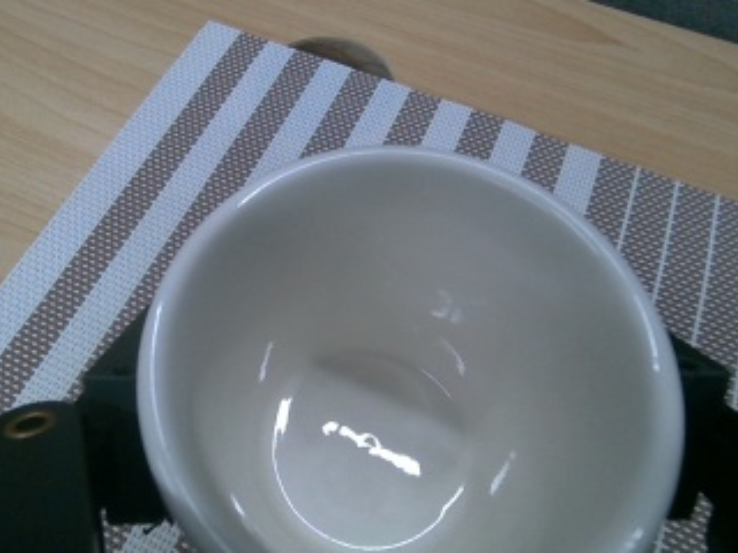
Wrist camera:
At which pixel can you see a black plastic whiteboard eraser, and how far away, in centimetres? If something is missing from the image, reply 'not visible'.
not visible
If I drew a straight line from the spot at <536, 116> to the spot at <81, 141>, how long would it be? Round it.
~15 centimetres
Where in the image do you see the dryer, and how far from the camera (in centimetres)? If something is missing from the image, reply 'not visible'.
not visible
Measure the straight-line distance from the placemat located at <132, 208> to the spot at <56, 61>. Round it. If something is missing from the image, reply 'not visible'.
~7 centimetres
